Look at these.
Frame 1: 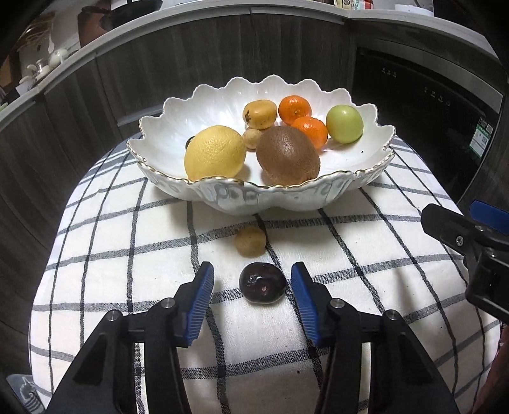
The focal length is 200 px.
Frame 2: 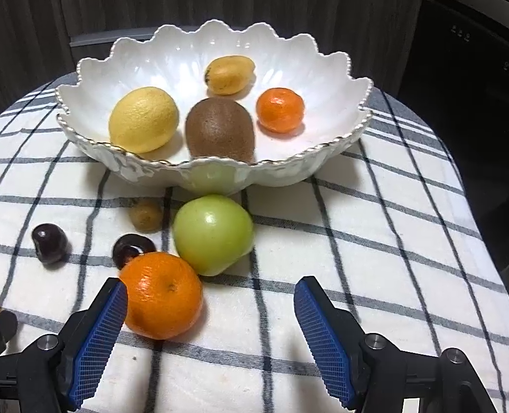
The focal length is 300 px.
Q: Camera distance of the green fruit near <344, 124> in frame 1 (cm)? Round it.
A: 18
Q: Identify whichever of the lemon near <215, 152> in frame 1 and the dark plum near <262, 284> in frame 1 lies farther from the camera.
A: lemon
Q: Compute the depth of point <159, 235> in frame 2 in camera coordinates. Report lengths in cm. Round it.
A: 20
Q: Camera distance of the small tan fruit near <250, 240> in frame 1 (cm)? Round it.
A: 14
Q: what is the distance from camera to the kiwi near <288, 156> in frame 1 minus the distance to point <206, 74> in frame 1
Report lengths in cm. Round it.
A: -41
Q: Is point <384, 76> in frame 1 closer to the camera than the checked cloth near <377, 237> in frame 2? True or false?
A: false
